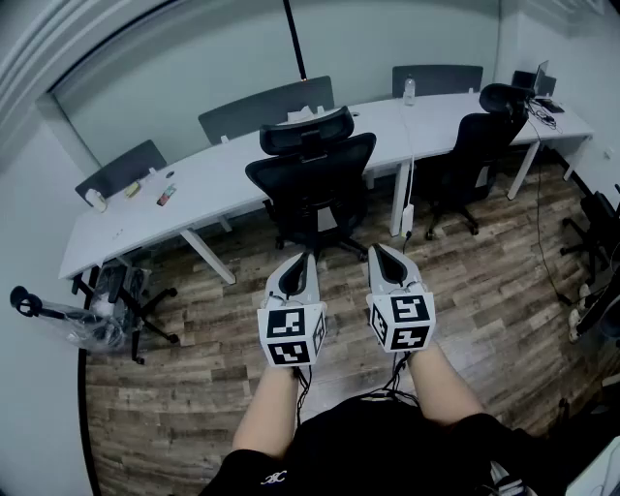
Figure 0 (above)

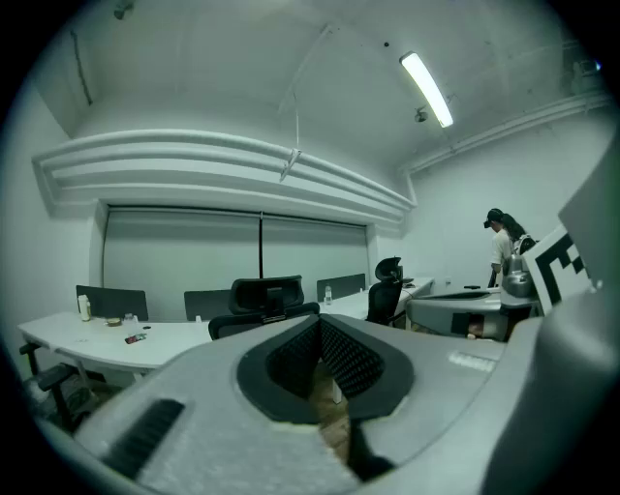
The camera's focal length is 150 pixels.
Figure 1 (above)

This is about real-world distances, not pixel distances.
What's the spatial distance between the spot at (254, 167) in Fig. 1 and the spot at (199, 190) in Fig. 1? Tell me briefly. Looks like 0.58 m.
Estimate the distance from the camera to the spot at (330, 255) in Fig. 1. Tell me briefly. Roughly 1.91 m from the viewpoint.
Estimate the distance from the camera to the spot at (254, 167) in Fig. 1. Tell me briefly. About 1.05 m from the camera.
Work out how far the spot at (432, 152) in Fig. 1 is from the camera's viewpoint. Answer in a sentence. Its depth is about 1.88 m.
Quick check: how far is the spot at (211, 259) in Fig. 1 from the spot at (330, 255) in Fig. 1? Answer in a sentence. It comes to 1.37 m.
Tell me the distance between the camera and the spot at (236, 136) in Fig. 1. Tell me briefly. 0.77 m from the camera.
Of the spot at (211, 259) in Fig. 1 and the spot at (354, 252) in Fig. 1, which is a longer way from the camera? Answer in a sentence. The spot at (354, 252) in Fig. 1, it's more distant.
